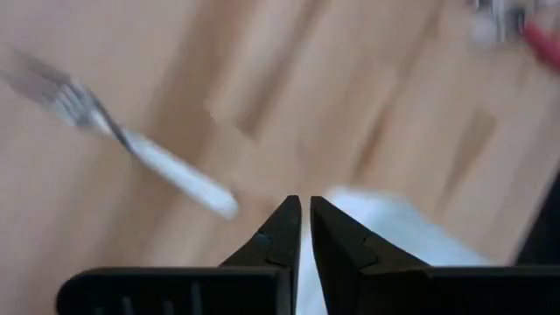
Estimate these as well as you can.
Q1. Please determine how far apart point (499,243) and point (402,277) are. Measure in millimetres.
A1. 340 mm.

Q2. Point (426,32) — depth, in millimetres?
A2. 252 mm.

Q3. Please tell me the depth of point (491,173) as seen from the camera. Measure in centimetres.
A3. 28.7 cm.

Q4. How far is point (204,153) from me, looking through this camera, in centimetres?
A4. 22.0 cm.

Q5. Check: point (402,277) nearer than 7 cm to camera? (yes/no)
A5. Yes.

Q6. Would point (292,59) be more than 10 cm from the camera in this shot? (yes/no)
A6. Yes.

